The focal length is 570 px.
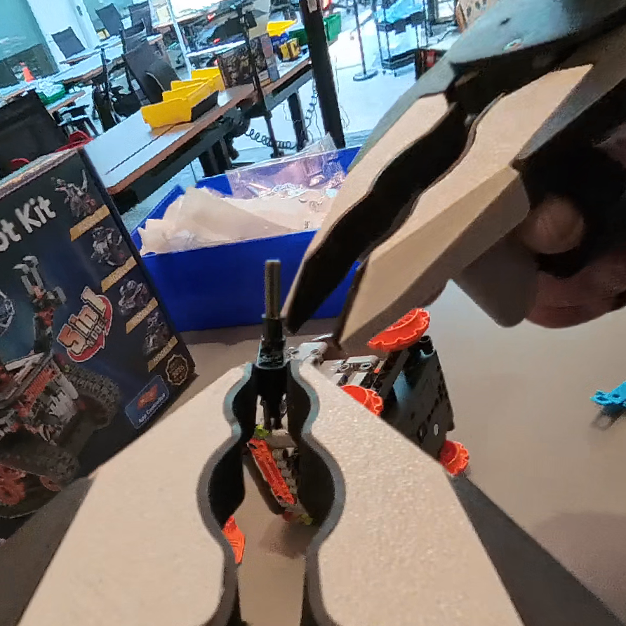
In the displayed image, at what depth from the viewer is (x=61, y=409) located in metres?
0.438

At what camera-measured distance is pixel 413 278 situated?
0.165 m

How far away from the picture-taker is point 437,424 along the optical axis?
36.5 centimetres

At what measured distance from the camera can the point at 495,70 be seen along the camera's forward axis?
21.5 centimetres

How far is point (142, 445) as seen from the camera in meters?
0.098

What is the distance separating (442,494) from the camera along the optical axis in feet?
0.291

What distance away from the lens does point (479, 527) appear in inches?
3.22

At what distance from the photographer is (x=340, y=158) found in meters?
0.721

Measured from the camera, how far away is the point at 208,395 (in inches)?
4.52
